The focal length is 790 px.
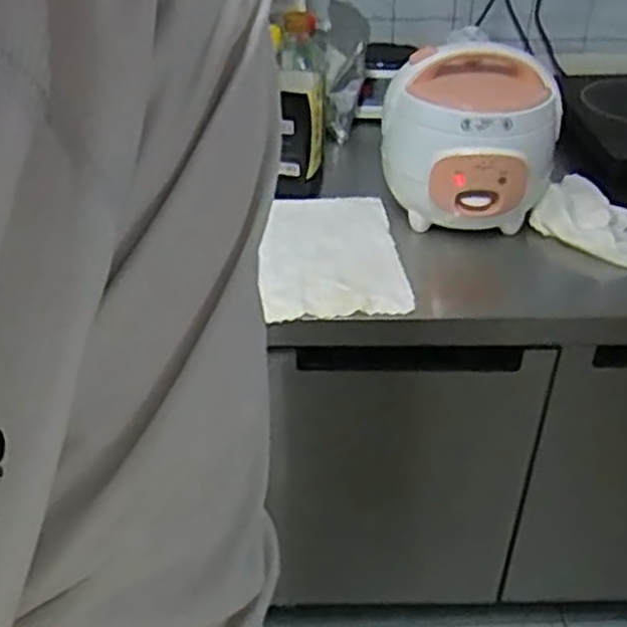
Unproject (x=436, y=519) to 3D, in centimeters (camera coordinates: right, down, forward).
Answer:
(20.4, 33.8, 131.4)

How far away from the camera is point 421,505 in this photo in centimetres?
133.2

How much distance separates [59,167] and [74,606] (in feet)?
0.45

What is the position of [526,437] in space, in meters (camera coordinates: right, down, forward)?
(0.316, 0.182, 1.176)

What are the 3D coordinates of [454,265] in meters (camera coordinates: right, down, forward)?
(0.205, -0.070, 1.136)

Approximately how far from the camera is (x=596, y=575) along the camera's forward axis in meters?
1.22

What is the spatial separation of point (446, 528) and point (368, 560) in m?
0.17

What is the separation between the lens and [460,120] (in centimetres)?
97.7

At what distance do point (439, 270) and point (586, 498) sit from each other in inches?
15.80

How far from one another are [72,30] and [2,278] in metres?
0.06

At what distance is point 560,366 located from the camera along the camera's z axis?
108.1cm

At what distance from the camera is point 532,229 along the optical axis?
3.692 feet

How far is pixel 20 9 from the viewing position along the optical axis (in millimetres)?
173

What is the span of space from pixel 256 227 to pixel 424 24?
4.671 ft

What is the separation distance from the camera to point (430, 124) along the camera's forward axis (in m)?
1.01

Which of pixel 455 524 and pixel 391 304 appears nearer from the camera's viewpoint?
pixel 391 304

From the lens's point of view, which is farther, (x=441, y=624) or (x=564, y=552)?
(x=441, y=624)

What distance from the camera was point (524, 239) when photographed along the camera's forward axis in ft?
3.73

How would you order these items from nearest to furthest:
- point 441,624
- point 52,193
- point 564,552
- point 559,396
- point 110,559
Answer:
point 52,193 → point 110,559 → point 559,396 → point 564,552 → point 441,624

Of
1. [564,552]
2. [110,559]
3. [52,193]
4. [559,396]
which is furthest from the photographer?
[564,552]

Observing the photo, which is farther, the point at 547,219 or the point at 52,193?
the point at 547,219

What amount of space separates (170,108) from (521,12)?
1.51 m

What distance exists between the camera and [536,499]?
1199 millimetres
